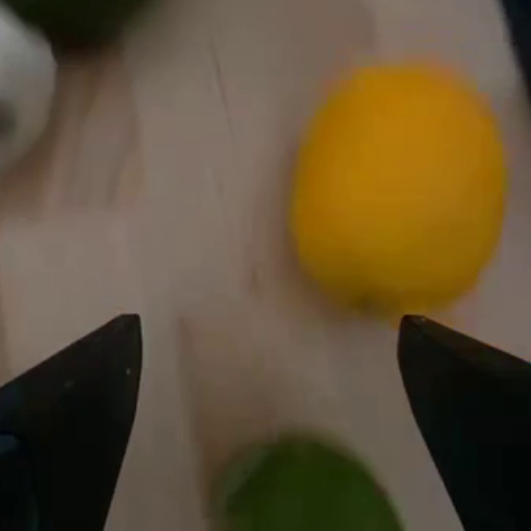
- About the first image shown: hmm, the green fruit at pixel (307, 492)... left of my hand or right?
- Right
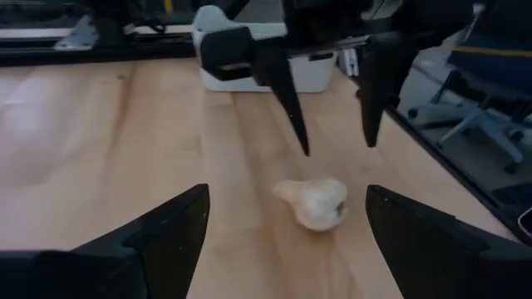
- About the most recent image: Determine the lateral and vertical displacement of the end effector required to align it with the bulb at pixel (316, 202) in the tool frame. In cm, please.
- Right by 2.6 centimetres; down by 5.0 centimetres
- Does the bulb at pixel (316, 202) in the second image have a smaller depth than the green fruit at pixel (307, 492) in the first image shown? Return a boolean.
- False
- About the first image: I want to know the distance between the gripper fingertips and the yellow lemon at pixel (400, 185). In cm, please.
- 4.8 centimetres
